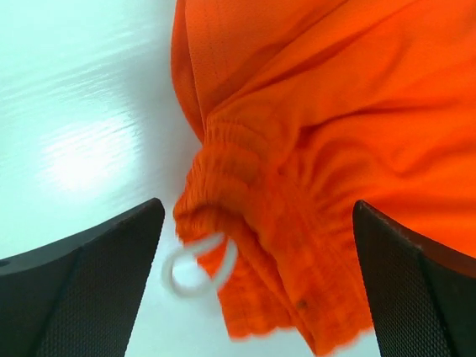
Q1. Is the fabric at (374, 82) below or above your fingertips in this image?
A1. Above.

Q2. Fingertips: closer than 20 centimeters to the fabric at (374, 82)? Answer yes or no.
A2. Yes.

